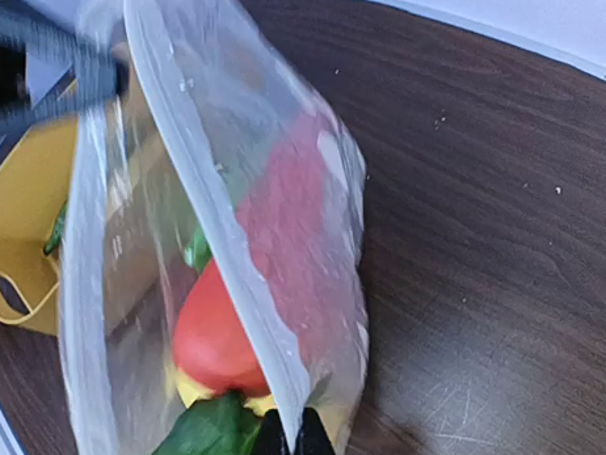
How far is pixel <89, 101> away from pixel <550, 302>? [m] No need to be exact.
Roughly 0.35 m.
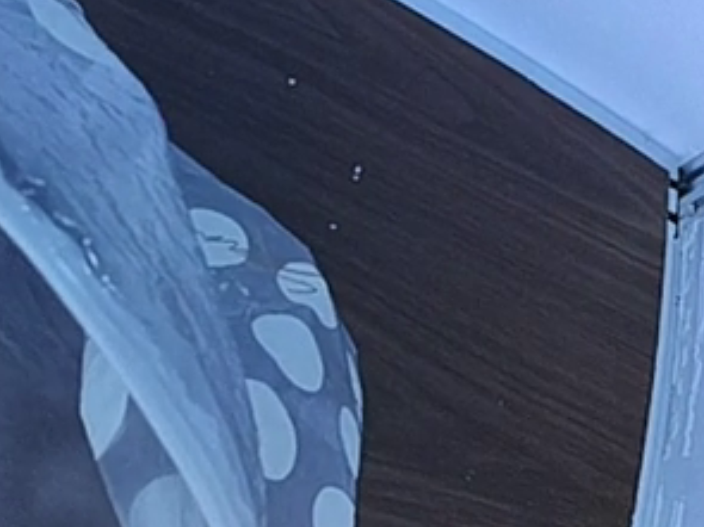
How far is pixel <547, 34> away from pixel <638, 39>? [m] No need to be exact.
Roughly 0.06 m.
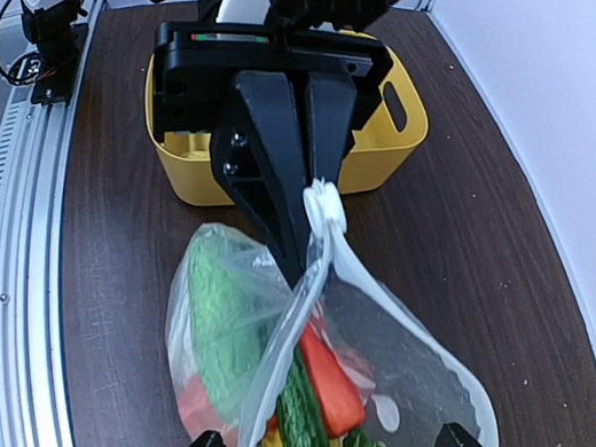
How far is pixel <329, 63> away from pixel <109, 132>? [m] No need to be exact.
Roughly 0.45 m.
